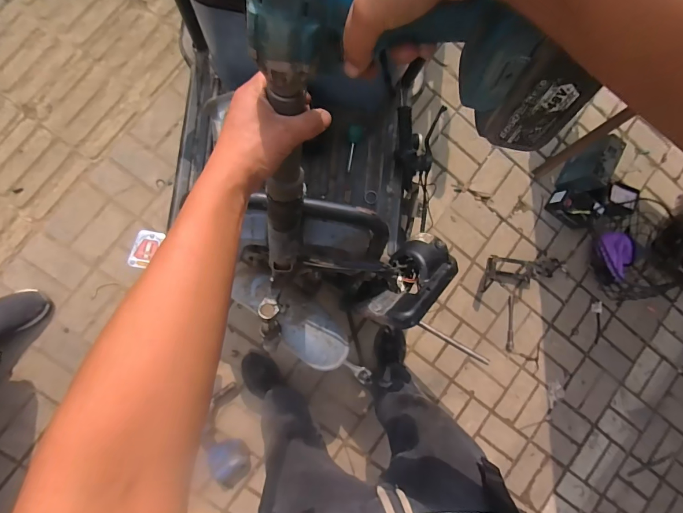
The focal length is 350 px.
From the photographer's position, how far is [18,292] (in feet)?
3.417

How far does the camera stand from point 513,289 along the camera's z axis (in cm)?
128.0

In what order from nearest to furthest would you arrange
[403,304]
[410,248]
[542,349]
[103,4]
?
1. [403,304]
2. [410,248]
3. [103,4]
4. [542,349]

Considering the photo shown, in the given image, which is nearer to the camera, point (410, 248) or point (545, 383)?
point (410, 248)

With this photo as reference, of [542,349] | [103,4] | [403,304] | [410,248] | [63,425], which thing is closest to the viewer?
[63,425]

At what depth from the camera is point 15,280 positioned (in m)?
1.065

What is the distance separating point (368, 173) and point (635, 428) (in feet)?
4.720

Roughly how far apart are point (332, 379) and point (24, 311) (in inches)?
37.32

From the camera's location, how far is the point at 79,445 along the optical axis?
187 mm

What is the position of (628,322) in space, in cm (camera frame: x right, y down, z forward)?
(108.3, 25.0, 132.8)

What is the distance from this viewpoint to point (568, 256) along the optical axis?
1.328 m

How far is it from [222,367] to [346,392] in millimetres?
423

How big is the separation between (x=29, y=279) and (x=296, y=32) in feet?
4.121

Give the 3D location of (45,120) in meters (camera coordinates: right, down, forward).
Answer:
(-0.899, -0.414, 1.074)

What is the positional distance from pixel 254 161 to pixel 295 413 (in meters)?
0.844

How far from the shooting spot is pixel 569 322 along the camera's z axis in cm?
131.3

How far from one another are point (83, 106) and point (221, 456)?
3.807 feet

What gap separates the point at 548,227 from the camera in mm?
1305

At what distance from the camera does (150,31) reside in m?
1.122

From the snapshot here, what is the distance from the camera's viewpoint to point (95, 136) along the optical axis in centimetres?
109.6

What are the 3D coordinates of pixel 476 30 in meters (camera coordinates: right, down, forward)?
(0.090, -0.151, 0.235)

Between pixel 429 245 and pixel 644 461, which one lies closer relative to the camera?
pixel 429 245
